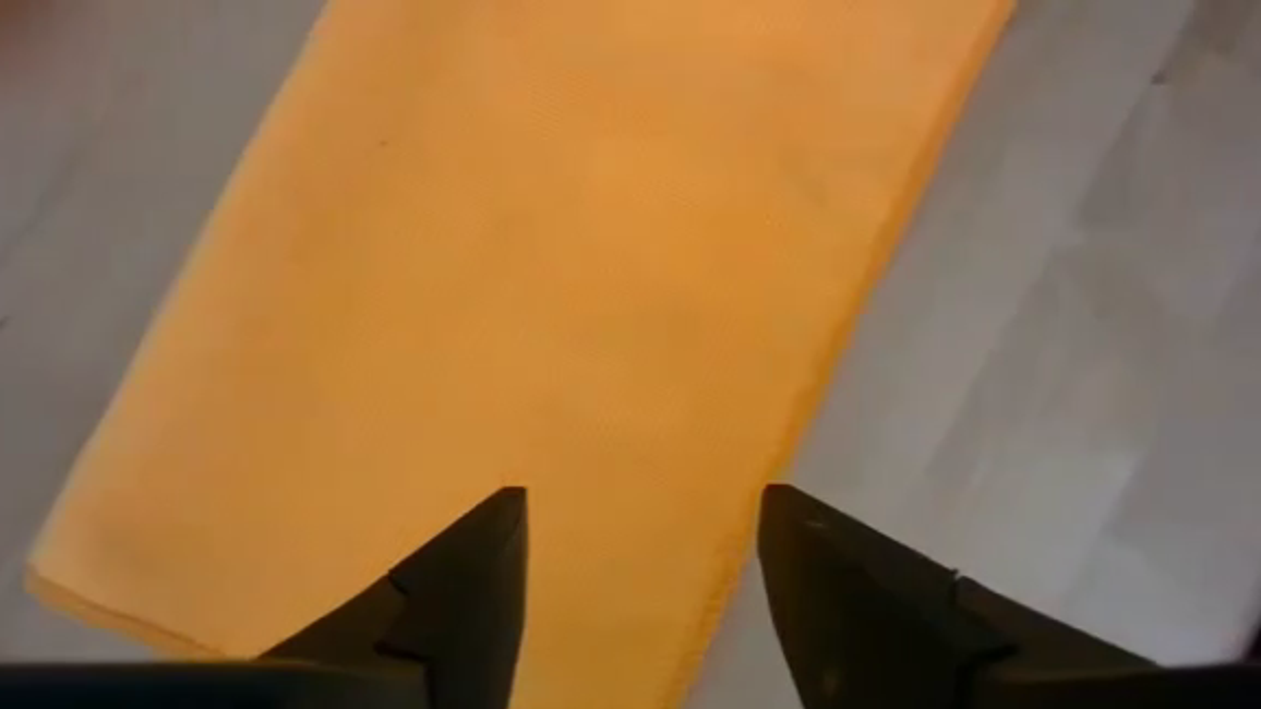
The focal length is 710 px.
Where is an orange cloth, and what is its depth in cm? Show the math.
Position in the image: (566, 208)
Endpoints: (241, 166), (799, 430)
Apparent span = √((799 - 241)² + (430 - 166)²) = 617 px
True span ≈ 16.0 cm
Depth = focal length · true span / apparent span = 710 · 16.0 / 617 = 18.4 cm
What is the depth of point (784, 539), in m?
0.092
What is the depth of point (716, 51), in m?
0.187
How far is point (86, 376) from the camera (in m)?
0.179
